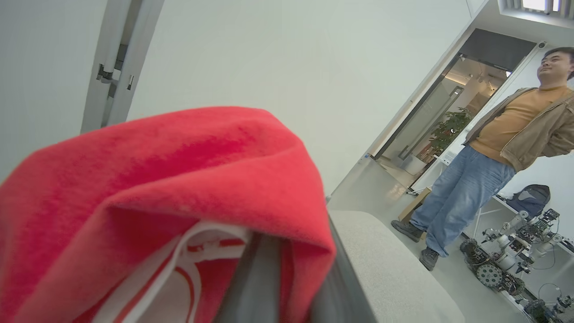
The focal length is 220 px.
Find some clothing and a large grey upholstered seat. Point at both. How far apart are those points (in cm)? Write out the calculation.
Clothing: pixel (475, 176), depth ≈ 175.3 cm
Large grey upholstered seat: pixel (407, 297), depth ≈ 57.8 cm
Gap across the image ≈ 124.4 cm
Depth gap = 175.3 − 57.8 = 117.5 cm
Distance = √(gap across the image² + depth gap²) = √(124.4² + 117.5²) = 171.1 cm
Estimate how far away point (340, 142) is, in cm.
95.8
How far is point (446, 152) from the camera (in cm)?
326.8
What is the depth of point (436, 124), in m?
3.937
